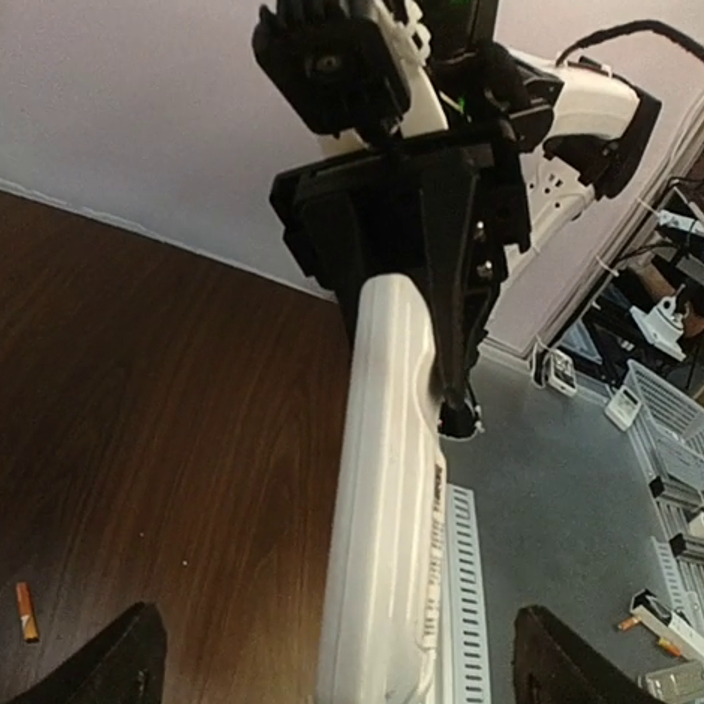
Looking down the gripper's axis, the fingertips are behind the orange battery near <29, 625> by 11.9 centimetres.
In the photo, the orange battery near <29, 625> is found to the left of the gripper.
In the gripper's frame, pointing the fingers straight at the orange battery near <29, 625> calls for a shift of 21.7 centimetres left and 19.1 centimetres down.
